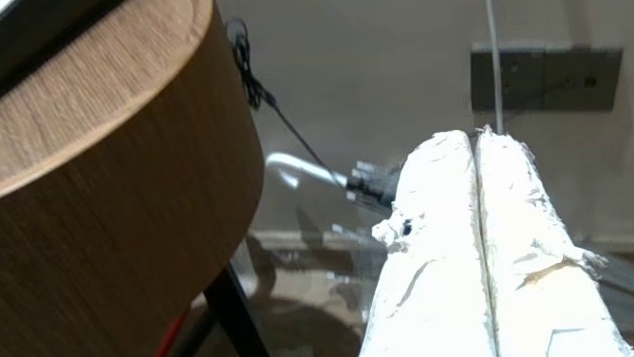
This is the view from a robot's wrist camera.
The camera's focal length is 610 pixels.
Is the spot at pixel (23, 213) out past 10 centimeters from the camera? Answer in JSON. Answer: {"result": true}
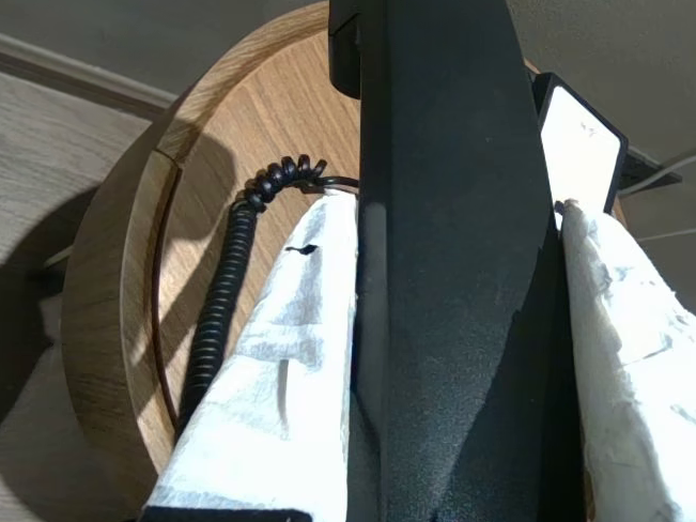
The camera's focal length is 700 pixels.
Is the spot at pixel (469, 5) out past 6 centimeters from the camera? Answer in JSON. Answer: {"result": true}
